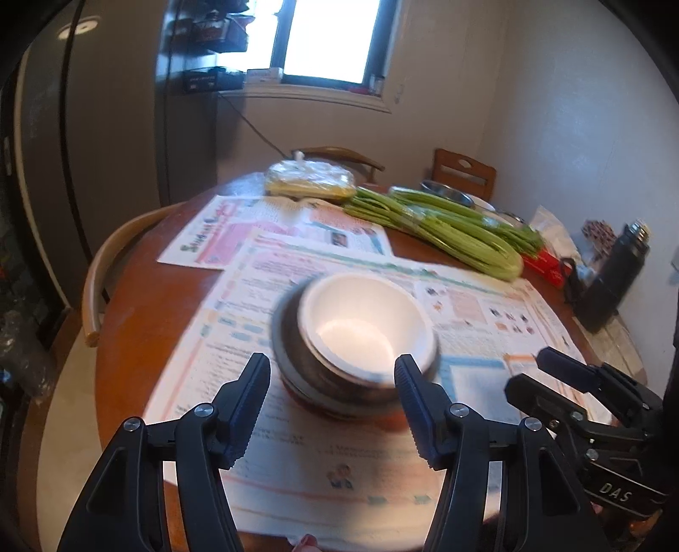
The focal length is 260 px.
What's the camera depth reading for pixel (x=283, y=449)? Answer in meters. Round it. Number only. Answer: 0.19
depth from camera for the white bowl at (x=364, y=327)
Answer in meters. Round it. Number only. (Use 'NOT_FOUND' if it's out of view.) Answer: 0.24
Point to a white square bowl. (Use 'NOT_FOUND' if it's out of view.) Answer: NOT_FOUND
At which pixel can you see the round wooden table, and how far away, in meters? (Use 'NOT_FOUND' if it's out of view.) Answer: (x=144, y=306), 0.27 meters
